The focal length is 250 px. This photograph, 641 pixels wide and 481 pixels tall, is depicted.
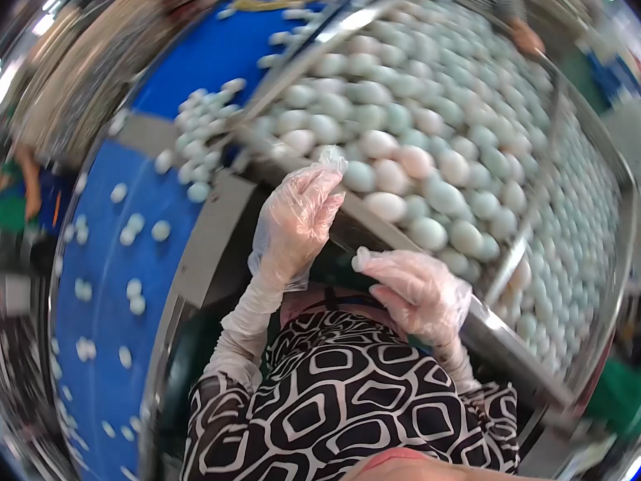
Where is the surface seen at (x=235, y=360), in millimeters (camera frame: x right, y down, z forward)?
(-123, 173, 320)

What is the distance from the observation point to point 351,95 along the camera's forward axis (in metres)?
0.39

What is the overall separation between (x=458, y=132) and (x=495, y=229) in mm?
185

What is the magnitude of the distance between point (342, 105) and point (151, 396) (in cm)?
94.7

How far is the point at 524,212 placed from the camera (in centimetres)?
33.7

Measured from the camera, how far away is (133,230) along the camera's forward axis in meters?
0.62

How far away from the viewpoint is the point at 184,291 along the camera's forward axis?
0.58 metres

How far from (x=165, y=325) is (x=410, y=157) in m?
0.70

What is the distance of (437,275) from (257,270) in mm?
219

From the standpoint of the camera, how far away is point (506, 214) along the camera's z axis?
33.9cm

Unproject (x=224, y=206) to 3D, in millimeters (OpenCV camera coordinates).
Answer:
(-238, -85, 587)

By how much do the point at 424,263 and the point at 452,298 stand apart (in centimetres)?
5.1

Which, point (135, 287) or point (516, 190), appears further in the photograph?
point (135, 287)

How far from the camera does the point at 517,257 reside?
321 millimetres

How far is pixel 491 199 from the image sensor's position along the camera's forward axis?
0.35 metres

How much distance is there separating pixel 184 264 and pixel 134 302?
230mm

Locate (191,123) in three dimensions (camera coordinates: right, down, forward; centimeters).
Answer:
(-39.2, -35.7, 63.3)

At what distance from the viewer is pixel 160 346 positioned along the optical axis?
22.42 inches

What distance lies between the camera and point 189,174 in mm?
597
